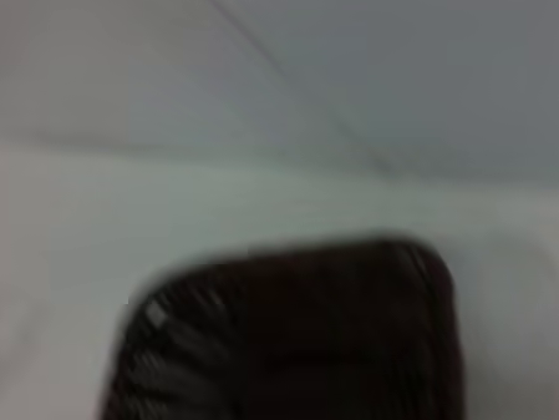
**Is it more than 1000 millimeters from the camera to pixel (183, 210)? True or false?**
false

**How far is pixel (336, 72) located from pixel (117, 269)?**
294 millimeters

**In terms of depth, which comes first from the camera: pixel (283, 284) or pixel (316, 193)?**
pixel (283, 284)

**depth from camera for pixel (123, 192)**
662 millimeters

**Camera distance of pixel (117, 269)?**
619 millimeters

